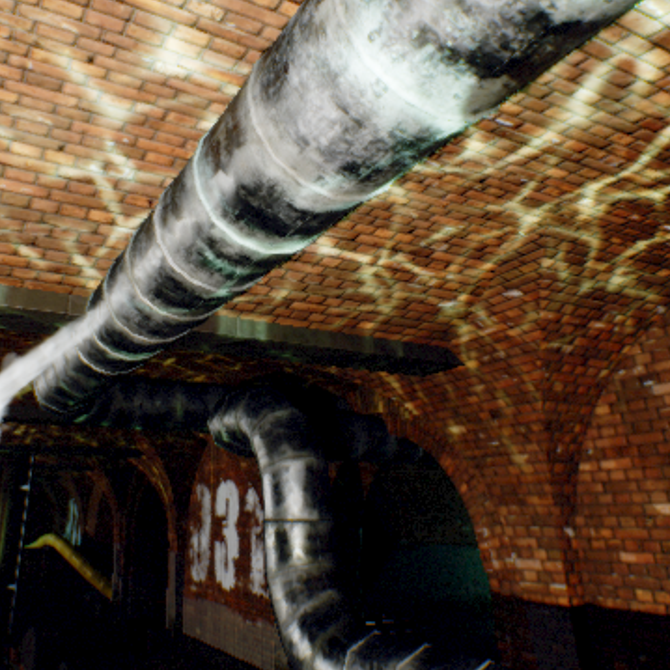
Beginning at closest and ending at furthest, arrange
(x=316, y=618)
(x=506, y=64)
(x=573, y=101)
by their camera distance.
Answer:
(x=506, y=64)
(x=573, y=101)
(x=316, y=618)

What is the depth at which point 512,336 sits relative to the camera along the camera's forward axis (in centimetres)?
521

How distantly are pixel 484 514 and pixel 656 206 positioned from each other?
152 inches

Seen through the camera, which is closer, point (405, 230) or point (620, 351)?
point (405, 230)

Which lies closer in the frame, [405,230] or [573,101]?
[573,101]

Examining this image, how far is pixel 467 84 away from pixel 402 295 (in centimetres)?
324

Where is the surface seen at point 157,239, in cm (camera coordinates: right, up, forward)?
(-83, 45, 265)

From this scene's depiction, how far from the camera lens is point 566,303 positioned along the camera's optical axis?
4.90m

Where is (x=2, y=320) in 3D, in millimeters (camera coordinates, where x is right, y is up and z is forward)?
(-2295, 109, 3871)

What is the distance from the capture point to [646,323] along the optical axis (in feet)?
18.0

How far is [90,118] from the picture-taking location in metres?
2.55

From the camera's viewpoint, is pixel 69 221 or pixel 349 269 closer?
pixel 69 221

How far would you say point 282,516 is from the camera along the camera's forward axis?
5.12 meters

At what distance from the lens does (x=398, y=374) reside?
6.41m

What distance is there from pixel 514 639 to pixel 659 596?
1.53 metres

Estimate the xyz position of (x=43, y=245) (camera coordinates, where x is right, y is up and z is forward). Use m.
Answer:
(-1.76, 0.54, 3.36)

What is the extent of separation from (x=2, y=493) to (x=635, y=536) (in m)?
13.6

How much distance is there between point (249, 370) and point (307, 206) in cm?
597

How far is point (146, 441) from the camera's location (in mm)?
12823

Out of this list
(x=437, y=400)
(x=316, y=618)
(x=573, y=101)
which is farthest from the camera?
(x=437, y=400)

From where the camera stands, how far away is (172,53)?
7.33ft

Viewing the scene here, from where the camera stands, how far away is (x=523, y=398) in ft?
18.5

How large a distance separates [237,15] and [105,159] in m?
1.14
